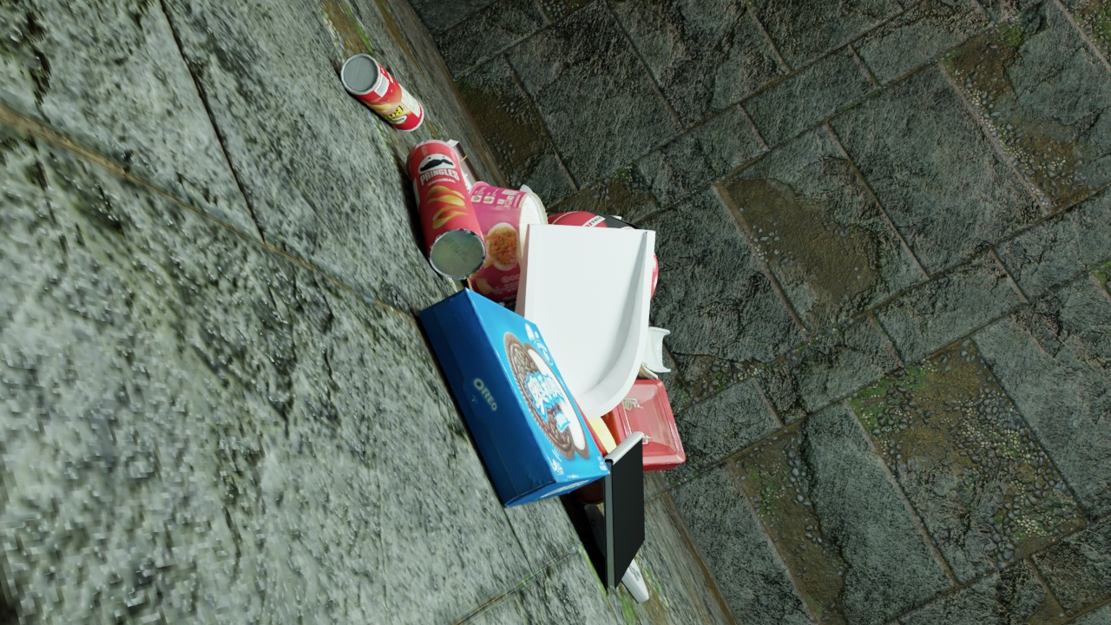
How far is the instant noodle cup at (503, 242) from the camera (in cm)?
110.5
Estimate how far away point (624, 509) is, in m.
0.993
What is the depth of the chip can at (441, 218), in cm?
99.3
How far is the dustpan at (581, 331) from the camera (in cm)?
106.9
